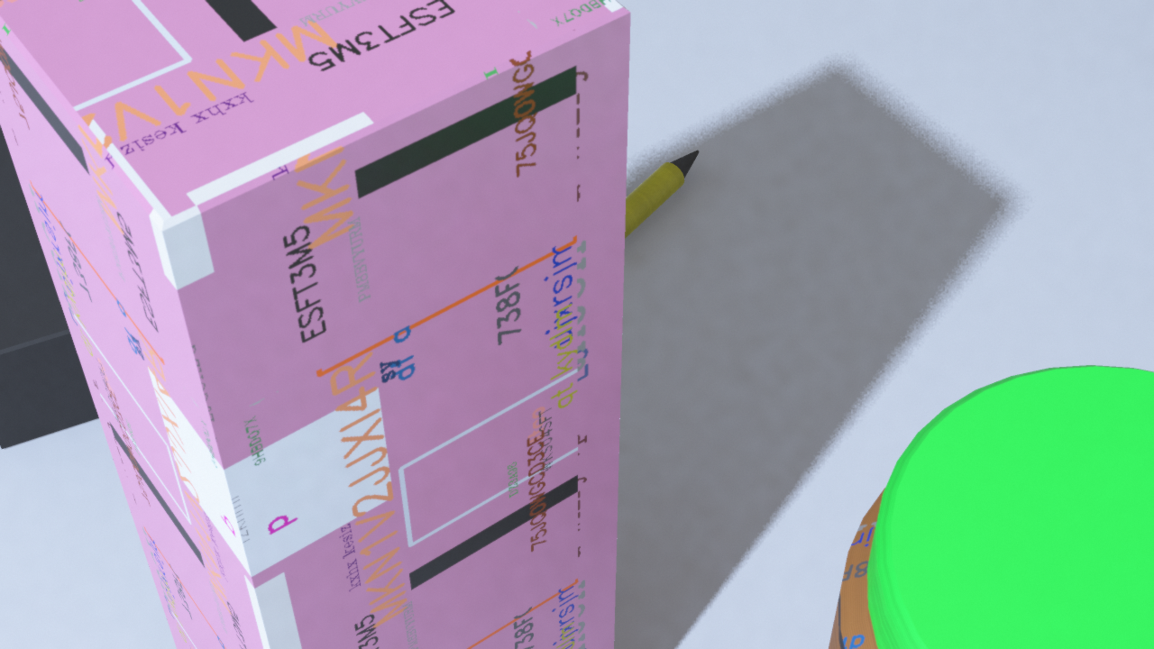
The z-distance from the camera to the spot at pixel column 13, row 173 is 482 millimeters.
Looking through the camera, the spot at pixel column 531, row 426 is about 303 millimeters away.
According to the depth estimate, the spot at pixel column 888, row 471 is 459 millimeters from the camera.
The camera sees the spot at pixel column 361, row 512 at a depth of 288 millimeters.
